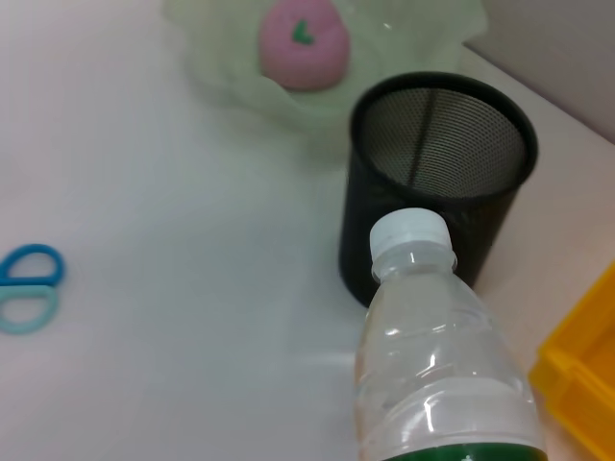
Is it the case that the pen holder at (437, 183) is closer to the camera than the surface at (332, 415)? no
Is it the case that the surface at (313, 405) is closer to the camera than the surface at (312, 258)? yes
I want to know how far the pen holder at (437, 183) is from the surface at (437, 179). 4 millimeters
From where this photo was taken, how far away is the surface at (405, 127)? 298 millimeters
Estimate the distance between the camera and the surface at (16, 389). 285 millimeters
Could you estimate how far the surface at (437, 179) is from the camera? 324 millimeters
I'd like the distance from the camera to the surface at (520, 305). 324 millimeters
